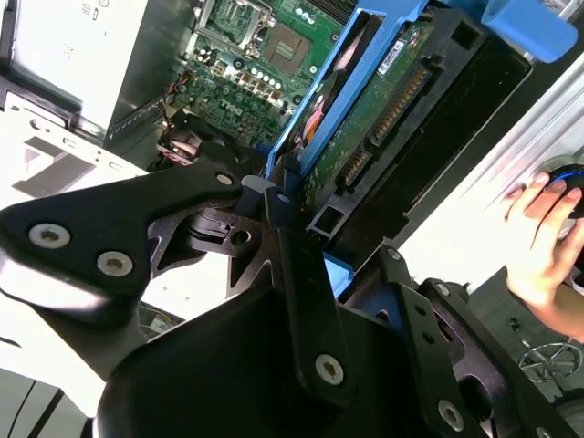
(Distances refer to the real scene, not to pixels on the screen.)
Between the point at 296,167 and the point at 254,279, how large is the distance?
69 mm

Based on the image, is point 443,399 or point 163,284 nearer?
point 443,399

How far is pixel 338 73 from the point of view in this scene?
0.18m

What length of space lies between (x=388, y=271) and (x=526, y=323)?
1.97 m

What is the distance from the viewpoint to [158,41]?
299 millimetres

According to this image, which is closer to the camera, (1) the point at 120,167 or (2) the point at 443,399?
(2) the point at 443,399

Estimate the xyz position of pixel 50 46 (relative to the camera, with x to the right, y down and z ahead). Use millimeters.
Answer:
(-173, -124, 258)

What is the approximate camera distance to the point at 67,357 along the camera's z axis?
6.3 cm

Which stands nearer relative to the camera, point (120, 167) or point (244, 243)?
point (244, 243)

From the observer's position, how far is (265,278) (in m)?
0.10

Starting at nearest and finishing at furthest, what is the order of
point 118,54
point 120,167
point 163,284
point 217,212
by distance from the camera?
point 217,212, point 118,54, point 120,167, point 163,284

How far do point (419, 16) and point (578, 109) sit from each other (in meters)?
0.42

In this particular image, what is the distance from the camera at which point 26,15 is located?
0.25 metres

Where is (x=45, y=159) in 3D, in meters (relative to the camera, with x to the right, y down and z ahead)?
(-0.301, -0.071, 0.438)

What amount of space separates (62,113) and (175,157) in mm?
89

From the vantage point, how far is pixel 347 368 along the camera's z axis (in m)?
0.07

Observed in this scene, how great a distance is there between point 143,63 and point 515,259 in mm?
497

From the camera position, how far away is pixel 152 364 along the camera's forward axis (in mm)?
58

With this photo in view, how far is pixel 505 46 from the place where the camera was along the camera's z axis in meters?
0.09

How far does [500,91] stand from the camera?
0.325 feet

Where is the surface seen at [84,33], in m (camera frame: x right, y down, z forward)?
(-0.146, -0.130, 0.252)

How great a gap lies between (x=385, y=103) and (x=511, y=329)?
1.99 m

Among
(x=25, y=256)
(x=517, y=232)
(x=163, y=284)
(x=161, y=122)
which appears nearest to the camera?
(x=25, y=256)
